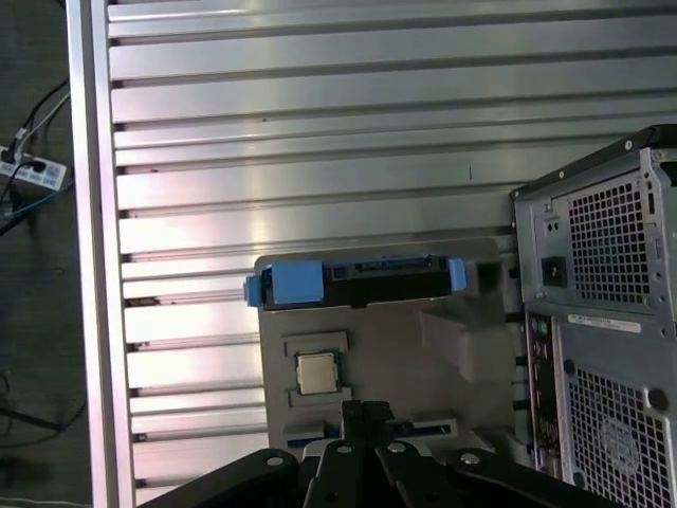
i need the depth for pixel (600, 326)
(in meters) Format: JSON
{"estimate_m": 0.267}
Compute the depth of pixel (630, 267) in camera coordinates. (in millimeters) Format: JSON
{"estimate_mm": 256}
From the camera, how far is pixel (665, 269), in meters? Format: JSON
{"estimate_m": 0.211}
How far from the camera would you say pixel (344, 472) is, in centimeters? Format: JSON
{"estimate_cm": 10.1}
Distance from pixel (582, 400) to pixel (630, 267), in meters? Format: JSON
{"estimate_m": 0.103}
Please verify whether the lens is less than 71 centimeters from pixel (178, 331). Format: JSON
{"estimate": true}
